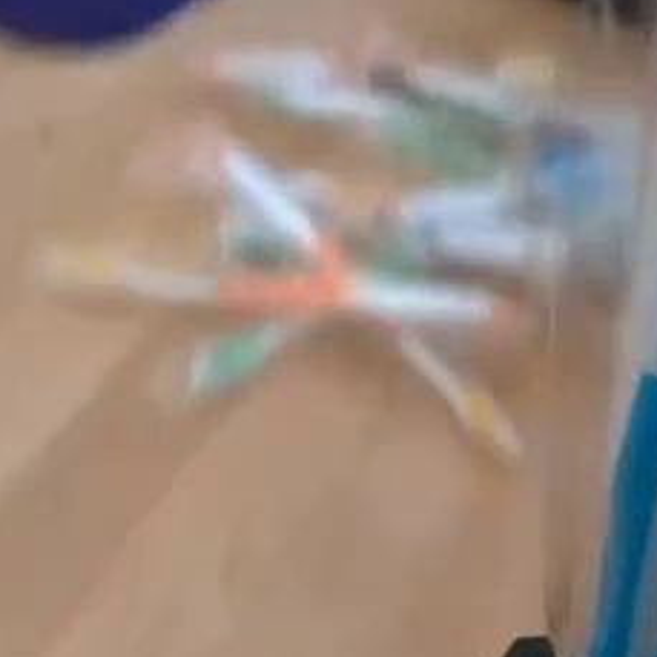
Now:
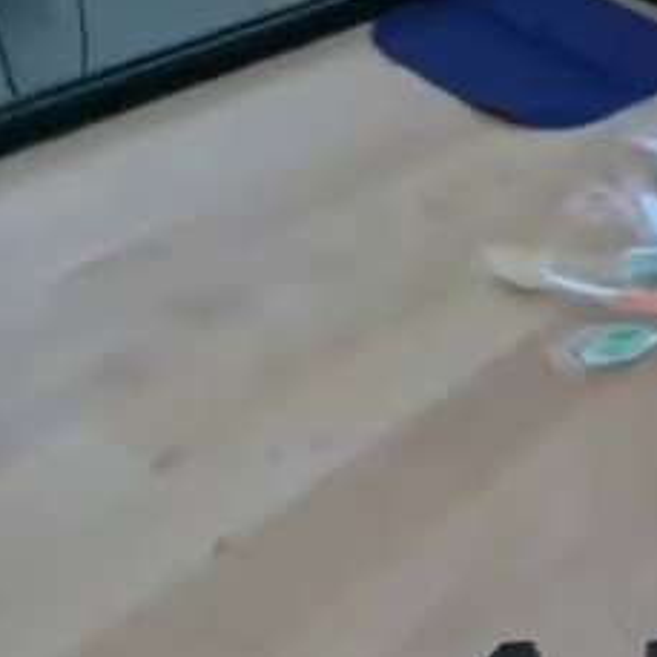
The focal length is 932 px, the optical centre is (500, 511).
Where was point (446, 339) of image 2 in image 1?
[9, 392]
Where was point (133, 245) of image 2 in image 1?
out of view
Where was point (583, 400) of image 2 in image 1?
[201, 441]
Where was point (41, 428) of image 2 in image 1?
out of view
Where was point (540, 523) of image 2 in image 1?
[176, 626]
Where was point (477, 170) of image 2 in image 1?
[9, 129]
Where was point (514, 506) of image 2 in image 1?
[140, 611]
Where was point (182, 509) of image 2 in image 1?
out of view
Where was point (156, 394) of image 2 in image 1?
out of view
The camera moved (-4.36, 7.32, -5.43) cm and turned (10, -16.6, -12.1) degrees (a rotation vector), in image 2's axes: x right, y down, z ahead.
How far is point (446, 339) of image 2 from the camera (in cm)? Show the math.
In image 1: (9, 392)
Lens distortion: small
Corrected for the turn = (9, 392) rotated by (-10, 16.6, 12.1) degrees = (333, 496)
Parallax in y = 496 − 339 = 157 px
Pixels from centre = 496 − 511 = -15 px
Depth = (focal length × move down − pixels from centre × move ahead) ÷ parallax = (932 × 7.32 − (-15) × (-5.43)) ÷ 157 = (6822.24 − 81.45) ÷ 157 = 6740.79 ÷ 157 = 42.9 cm
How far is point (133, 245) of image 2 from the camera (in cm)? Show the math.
In image 1: out of view, so can't triangulate
Depth by eye ≈ 46.6 cm
